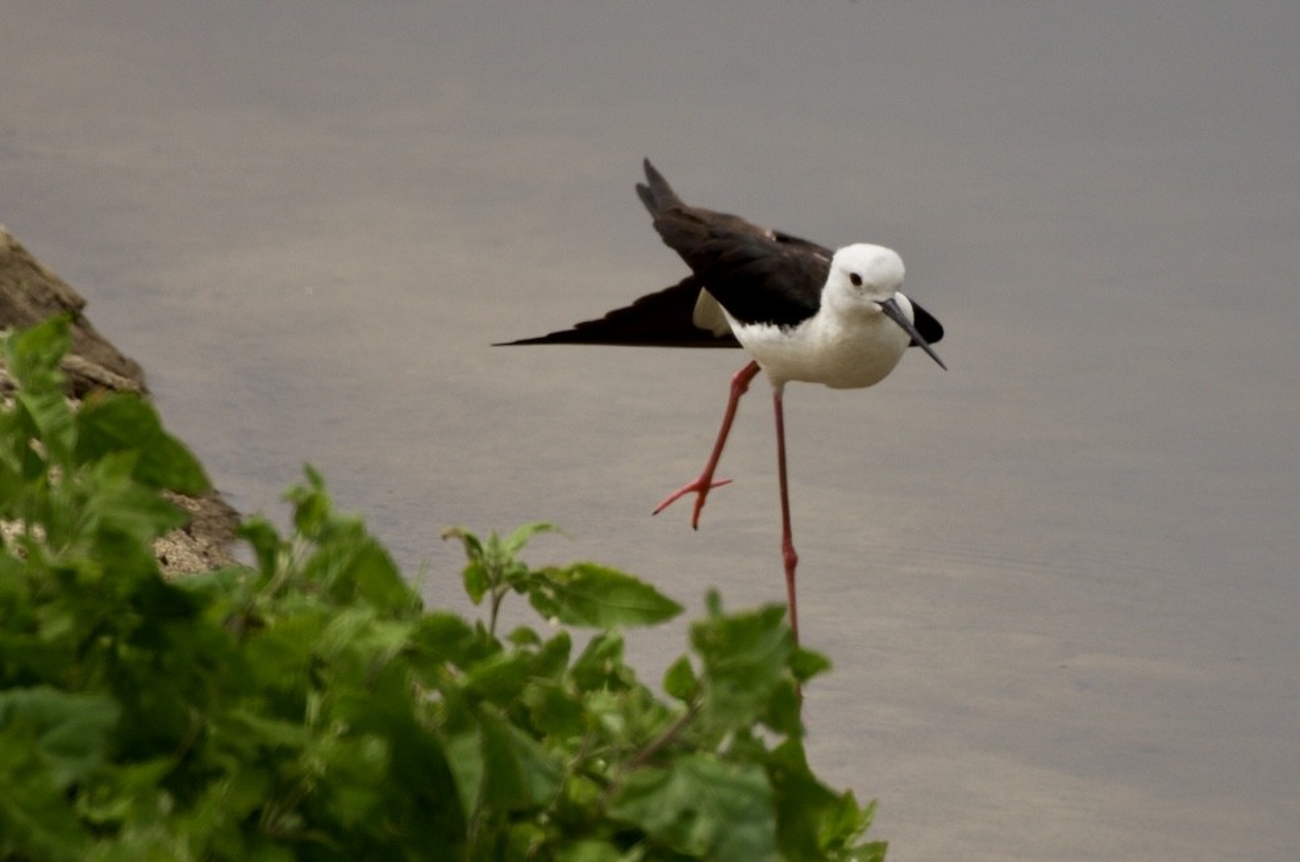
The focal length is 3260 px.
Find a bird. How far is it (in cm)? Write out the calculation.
Pixel: (763, 321)
Edges: (499, 345), (945, 369)
Size in the image = sqrt((945 - 499)^2 + (369 - 345)^2) = 447 px
Actual size ≈ 21.5 cm
Depth = focal length * actual size / size in the image = 3260 * 21.5 / 447 = 156.8 cm
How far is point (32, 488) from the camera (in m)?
0.85
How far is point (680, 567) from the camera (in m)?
1.63
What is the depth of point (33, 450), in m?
0.86
